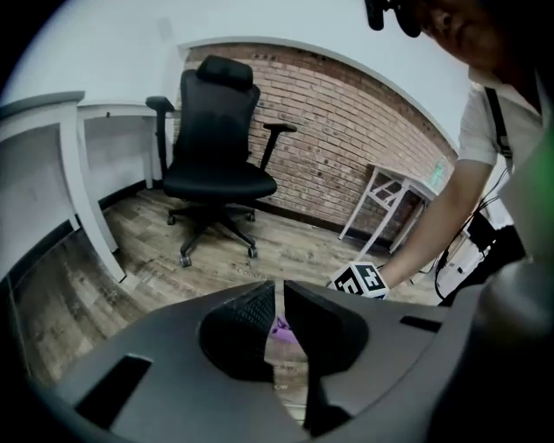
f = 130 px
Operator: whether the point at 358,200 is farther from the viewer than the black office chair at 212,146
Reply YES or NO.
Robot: YES.
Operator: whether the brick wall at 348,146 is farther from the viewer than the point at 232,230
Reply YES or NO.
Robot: YES.
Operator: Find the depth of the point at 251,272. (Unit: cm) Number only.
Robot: 69.6
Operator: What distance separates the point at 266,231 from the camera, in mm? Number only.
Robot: 1029
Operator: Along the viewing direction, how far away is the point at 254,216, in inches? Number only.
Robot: 42.3
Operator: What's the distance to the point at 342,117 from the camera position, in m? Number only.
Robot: 0.801
